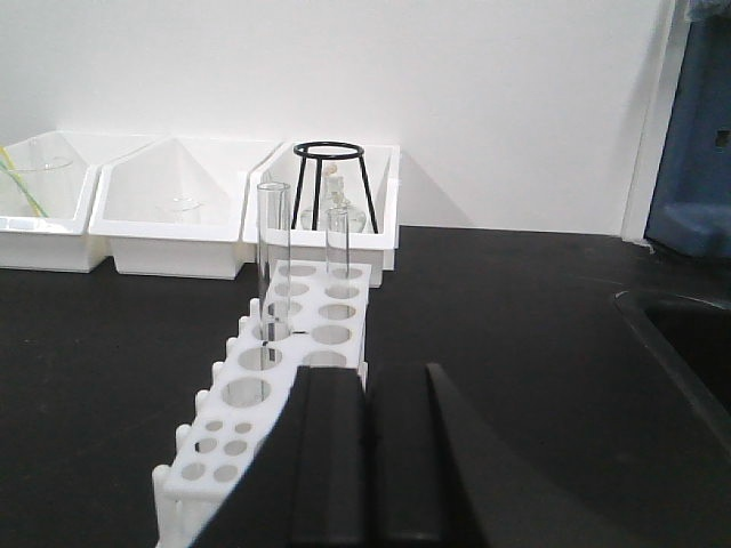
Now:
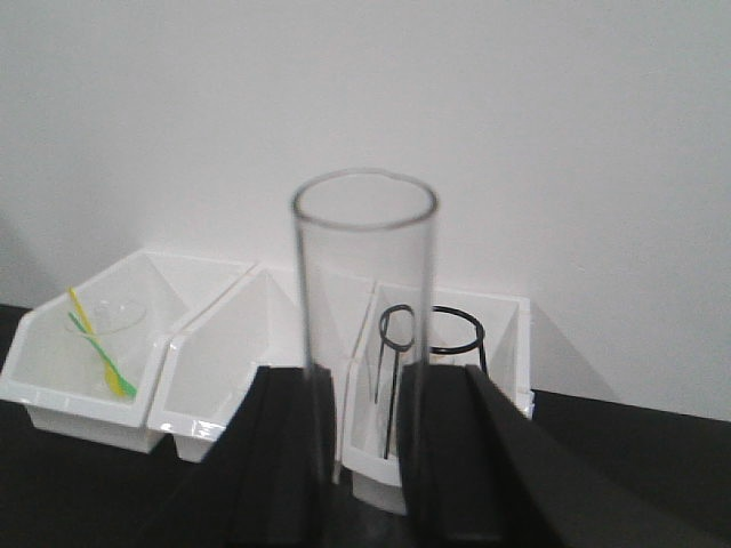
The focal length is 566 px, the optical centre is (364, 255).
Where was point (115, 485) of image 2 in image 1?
[61, 288]
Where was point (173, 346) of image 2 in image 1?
[104, 171]
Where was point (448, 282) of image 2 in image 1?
[334, 138]
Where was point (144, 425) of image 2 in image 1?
[86, 232]
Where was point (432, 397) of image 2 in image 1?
on the gripper
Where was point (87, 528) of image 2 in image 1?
[42, 309]
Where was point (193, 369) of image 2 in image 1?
[122, 195]
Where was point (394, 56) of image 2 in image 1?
out of view
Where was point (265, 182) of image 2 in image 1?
[170, 56]
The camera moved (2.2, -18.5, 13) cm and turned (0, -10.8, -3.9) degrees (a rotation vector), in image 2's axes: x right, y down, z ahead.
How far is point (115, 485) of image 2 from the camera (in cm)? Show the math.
Match in image 1: (61, 288)
Lens distortion: small
With the camera's turn undone = (61, 288) rotated by (0, 10.8, 3.9) degrees = (186, 270)
Parallax in y = 270 - 485 = -215 px
Pixels from centre = 270 - 255 = 15 px
Depth = (focal length × move down - pixels from centre × move ahead) / parallax = (566 × (-18.5) - 15 × 13) / (-215) = (-10471 - 195) / (-215) = -10666 / (-215) = 49.6 cm
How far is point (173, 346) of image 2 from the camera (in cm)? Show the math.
Match in image 1: (104, 171)
Lens distortion: small
With the camera's turn undone = (104, 171) rotated by (0, 10.8, 3.9) degrees = (230, 163)
Parallax in y = 163 - 346 = -183 px
Pixels from centre = 163 - 255 = -92 px
Depth = (focal length × move down - pixels from centre × move ahead) / parallax = (566 × (-18.5) - (-92) × 13) / (-183) = (-10471 - (-1196)) / (-183) = -9275 / (-183) = 50.7 cm
